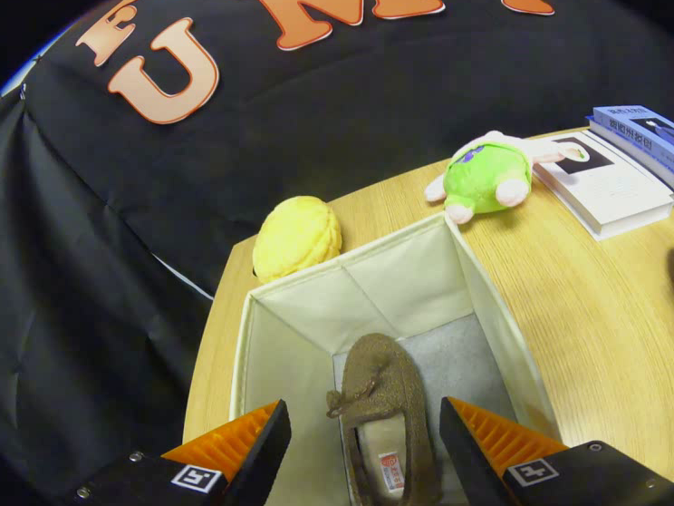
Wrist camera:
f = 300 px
please estimate depth for the table at (591, 325)
Answer in cm. Answer in a sentence.
=> The camera is separated from the table at (591, 325) by 21.7 cm.
Tell me the distance from the viewpoint to the open storage box at (283, 344). Answer in cm. Answer in a sentence.
=> The distance between the camera and the open storage box at (283, 344) comes out to 25.8 cm.
Of pixel (188, 410) and pixel (404, 67), which one is farther from the camera? Answer in a sentence.
=> For pixel (404, 67) versus pixel (188, 410), the deeper object is pixel (404, 67).
does pixel (601, 189) sit closer to the lens than pixel (597, 378) does
Yes or no?
=> No
which one closer to camera, pixel (553, 97) or pixel (219, 466)? Answer in a sentence.
=> Between pixel (219, 466) and pixel (553, 97), the nearer to the camera turns out to be pixel (219, 466).
